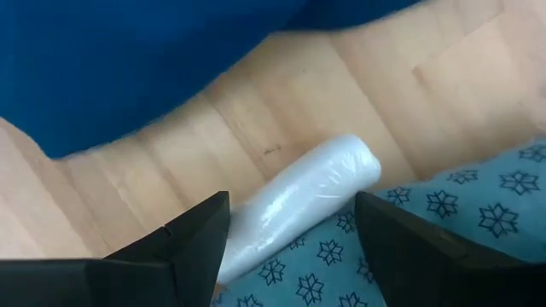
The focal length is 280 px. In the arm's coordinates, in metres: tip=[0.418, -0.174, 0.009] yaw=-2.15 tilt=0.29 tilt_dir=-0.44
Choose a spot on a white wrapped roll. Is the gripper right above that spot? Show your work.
White wrapped roll: pixel (317, 185)
Where the gripper would land: (297, 201)
Gap right in the picture: about 0.007 m
Gap up in the picture: about 0.008 m
Picture right, in the arm's axes = (cos(yaw), sin(yaw)) = (cos(-2.15), sin(-2.15)) = (-0.547, -0.837)
Picture up, in the arm's axes = (-sin(yaw), cos(yaw)) = (0.837, -0.547)
Move = gap right * picture right + gap up * picture up = 0.007 * (-0.547, -0.837) + 0.008 * (0.837, -0.547) = (0.003, -0.010) m
Goal = tip + move = (0.418, -0.174) + (0.003, -0.010) = (0.421, -0.184) m
Length of the move = sqrt(0.003^2 + (-0.010)^2) = 0.010 m
Lined up (within 0.02 m)? 0.010 < 0.02, so yes
